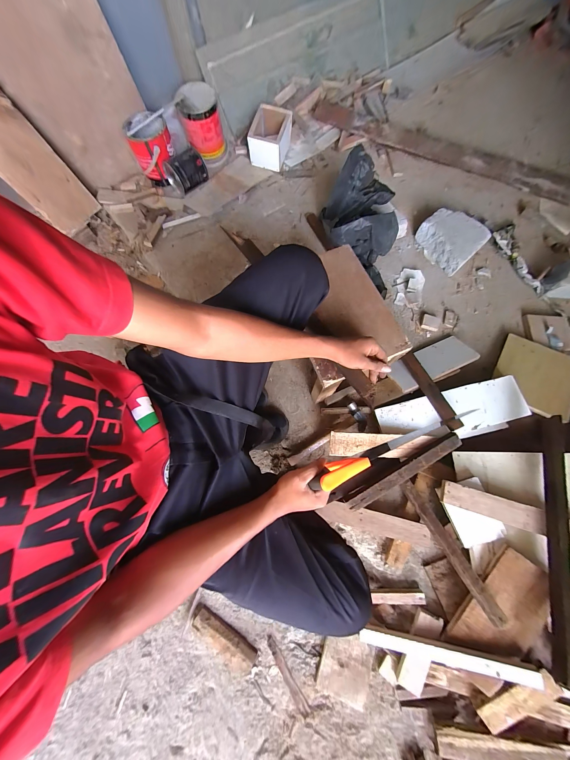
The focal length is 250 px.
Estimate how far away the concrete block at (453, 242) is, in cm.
86.0
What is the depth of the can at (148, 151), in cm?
93.1
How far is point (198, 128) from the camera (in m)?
0.89
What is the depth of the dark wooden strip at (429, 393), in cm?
68.8
